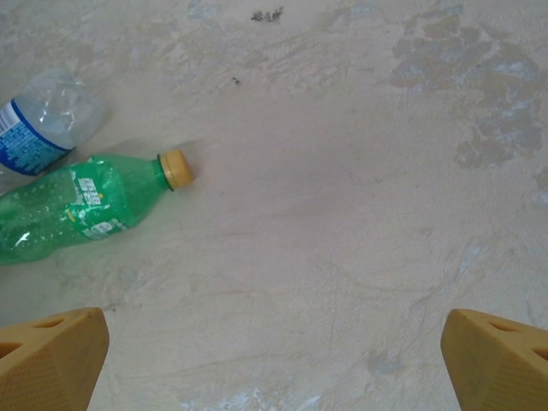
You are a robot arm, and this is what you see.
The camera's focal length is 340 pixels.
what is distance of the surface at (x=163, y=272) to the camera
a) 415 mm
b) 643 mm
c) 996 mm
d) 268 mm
d)
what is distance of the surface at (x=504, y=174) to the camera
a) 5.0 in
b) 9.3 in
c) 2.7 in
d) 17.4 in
b)
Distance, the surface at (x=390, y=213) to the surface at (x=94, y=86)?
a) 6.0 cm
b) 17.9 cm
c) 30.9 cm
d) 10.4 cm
c)
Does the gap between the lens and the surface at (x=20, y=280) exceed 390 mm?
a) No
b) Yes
a)
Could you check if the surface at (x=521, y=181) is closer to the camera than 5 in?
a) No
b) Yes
a)
